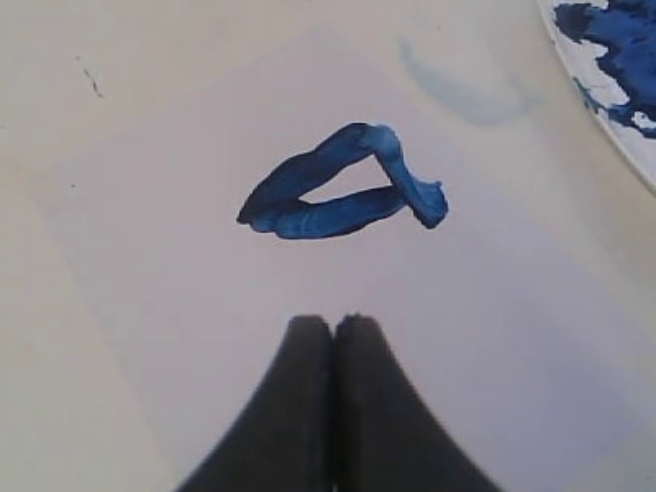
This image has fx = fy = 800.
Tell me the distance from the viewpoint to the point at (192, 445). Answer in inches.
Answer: around 14.4 inches
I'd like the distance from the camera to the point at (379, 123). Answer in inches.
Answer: around 17.8 inches
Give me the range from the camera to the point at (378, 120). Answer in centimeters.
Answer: around 45.4 centimeters
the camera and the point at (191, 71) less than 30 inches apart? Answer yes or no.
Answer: yes
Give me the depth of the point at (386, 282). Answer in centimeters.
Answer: around 39.9 centimeters
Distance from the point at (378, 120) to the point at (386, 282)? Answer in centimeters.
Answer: around 10.5 centimeters
